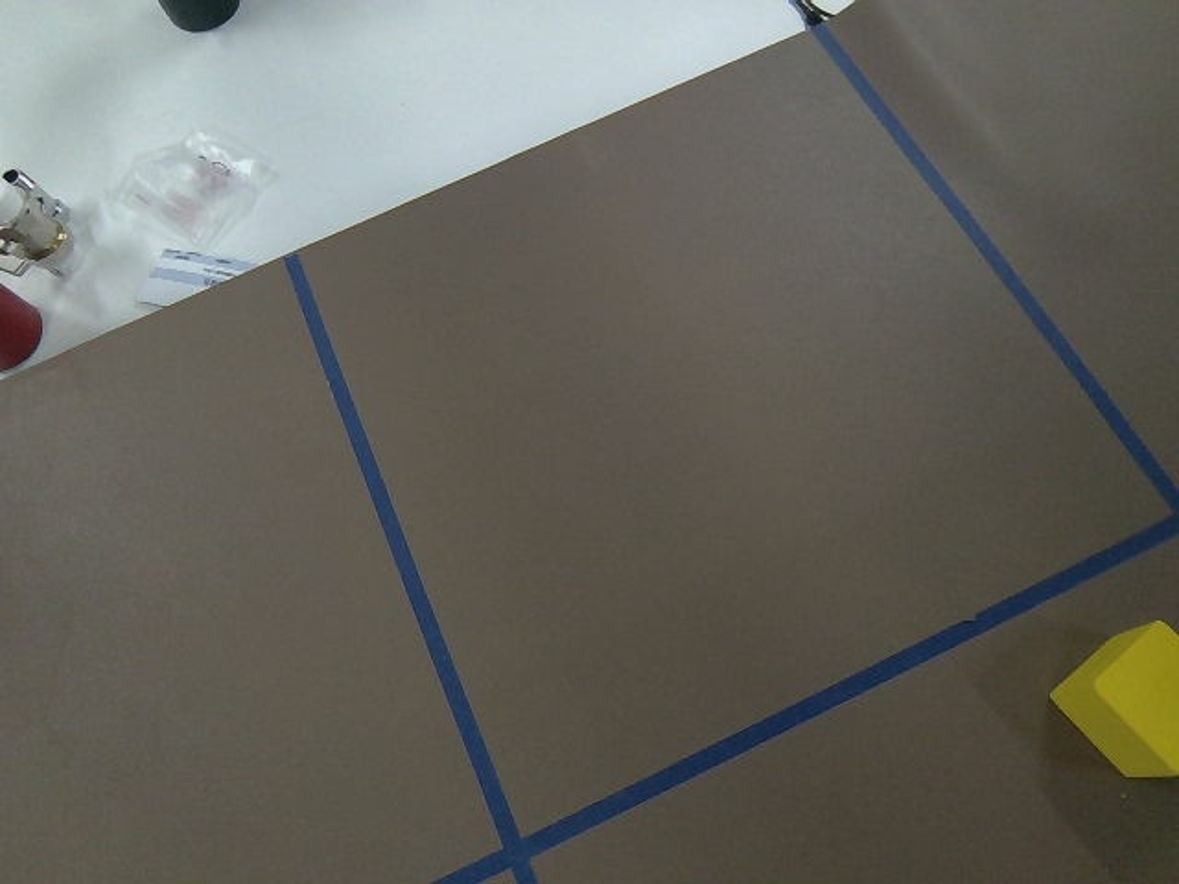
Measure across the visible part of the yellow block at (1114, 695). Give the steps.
Physical size ≈ 6.1 cm
Endpoints: (1114, 638), (1114, 763)
Size in pixels = 763 - 638 = 125 px
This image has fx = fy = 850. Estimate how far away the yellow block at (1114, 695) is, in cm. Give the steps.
Depth = focal length × physical size / size in pixels = 850 × 6.1 / 125 = 41.5 cm
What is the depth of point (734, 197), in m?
0.56
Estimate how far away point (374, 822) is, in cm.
44.9
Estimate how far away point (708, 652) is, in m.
0.46
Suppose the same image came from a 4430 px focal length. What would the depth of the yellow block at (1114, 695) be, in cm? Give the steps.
Depth = focal length × physical size / size in pixels = 4430 × 6.1 / 125 = 216.2 cm
